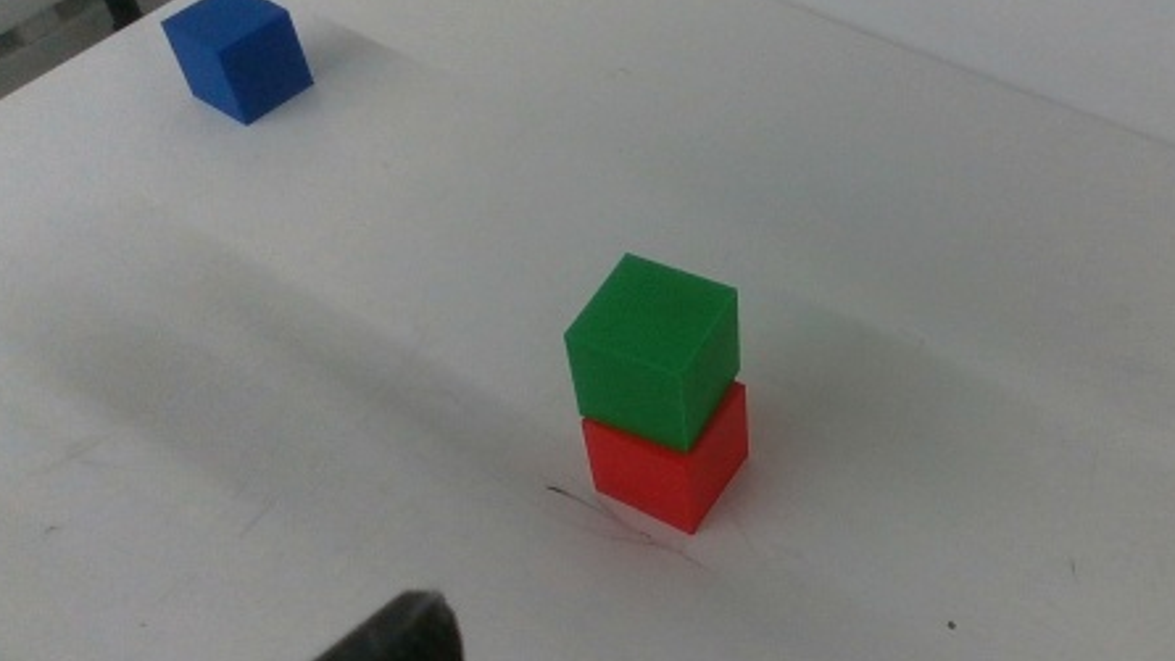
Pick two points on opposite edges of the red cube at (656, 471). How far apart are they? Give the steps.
Actual span ~ 6.8 cm
Edge pixels: (595, 486), (746, 449)
Span in the image = sqrt((746 - 595)**2 + (486 - 449)**2) = 155 px
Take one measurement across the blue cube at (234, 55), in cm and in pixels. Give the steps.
Actual span ~ 6.9 cm
Edge pixels: (187, 82), (291, 25)
Span in the image = sqrt((291 - 187)**2 + (82 - 25)**2) = 119 px
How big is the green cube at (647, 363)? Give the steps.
Actual span ~ 6.7 cm
Edge pixels: (624, 428), (680, 272)
Span in the image = sqrt((680 - 624)**2 + (428 - 272)**2) = 166 px
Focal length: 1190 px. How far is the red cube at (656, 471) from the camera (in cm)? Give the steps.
Distance = focal length * actual span / span in the image = 1190 * 6.8 / 155 = 52.2 cm
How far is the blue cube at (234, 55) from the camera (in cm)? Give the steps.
Distance = focal length * actual span / span in the image = 1190 * 6.9 / 119 = 69.0 cm
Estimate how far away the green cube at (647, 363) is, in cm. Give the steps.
Distance = focal length * actual span / span in the image = 1190 * 6.7 / 166 = 48.0 cm
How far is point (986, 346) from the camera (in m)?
0.585
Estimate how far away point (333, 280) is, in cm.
61.0
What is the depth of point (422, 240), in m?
0.625
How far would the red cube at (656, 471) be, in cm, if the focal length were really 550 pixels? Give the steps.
Distance = focal length * actual span / span in the image = 550 * 6.8 / 155 = 24.1 cm
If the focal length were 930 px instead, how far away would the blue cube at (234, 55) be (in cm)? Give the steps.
Distance = focal length * actual span / span in the image = 930 * 6.9 / 119 = 53.9 cm
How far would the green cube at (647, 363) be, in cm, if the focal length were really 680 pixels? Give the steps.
Distance = focal length * actual span / span in the image = 680 * 6.7 / 166 = 27.4 cm
